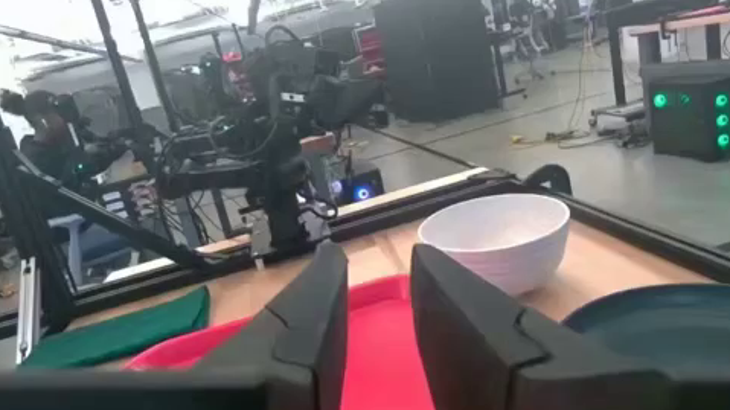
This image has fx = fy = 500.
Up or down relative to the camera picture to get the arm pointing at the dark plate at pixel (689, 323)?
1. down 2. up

1

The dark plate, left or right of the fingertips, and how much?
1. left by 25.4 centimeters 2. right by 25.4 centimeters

2

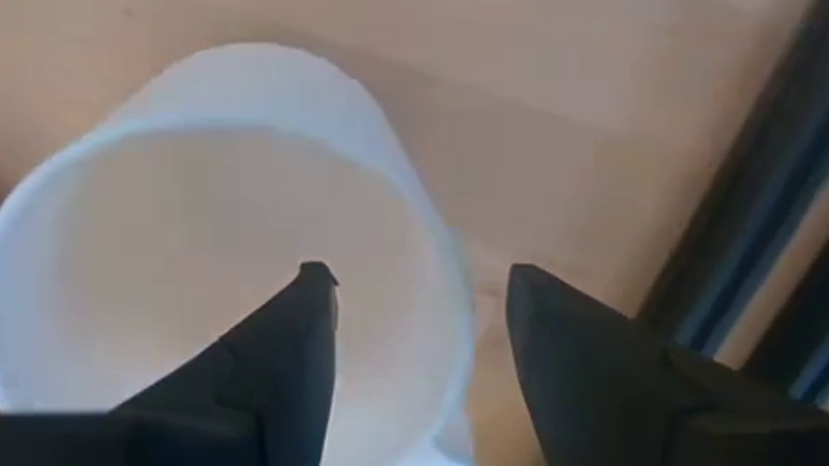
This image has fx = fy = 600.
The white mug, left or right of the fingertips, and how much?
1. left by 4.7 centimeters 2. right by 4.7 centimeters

1

